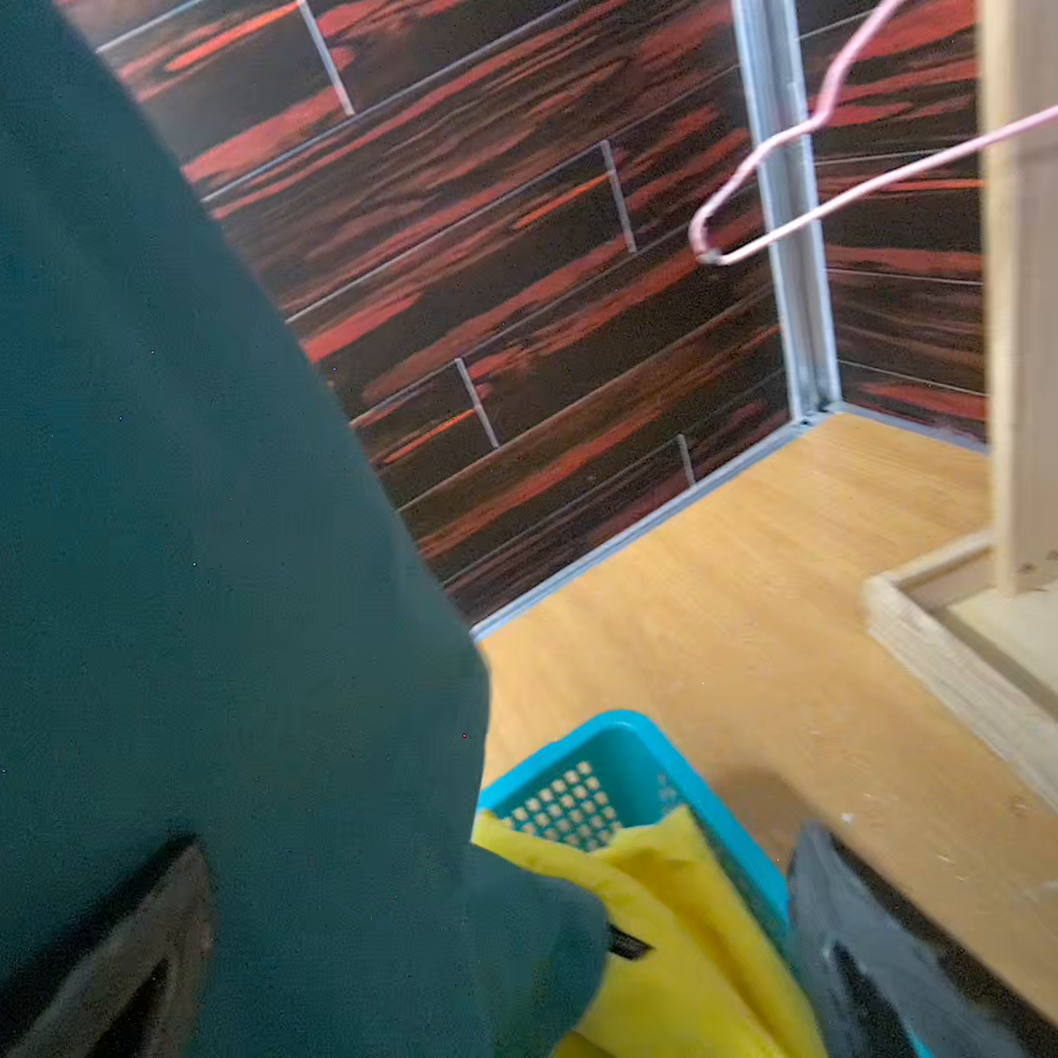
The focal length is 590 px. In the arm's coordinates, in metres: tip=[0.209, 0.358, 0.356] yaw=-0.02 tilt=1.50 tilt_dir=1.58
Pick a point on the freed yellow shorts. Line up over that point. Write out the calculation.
Freed yellow shorts: at (663, 924)
Going straight down, the gripper lands: below the picture
Error right in the picture ≈ -0.003 m
Error up in the picture ≈ 0.097 m
Picture right, in the arm's axes = (cos(yaw), sin(yaw)) = (cos(-0.02), sin(-0.02)) = (1.000, -0.020)
Picture up, in the arm's axes = (-sin(yaw), cos(yaw)) = (0.020, 1.000)
Move = error right * picture right + error up * picture up = -0.003 * (1.000, -0.020) + 0.097 * (0.020, 1.000) = (-0.001, 0.097) m
New position = tip + move = (0.209, 0.358) + (-0.001, 0.097) = (0.208, 0.455) m
Length of the move = sqrt((-0.001)^2 + 0.097^2) = 0.097 m
Lined up before the move (within 0.02 m)? 0.097 >= 0.02, so no
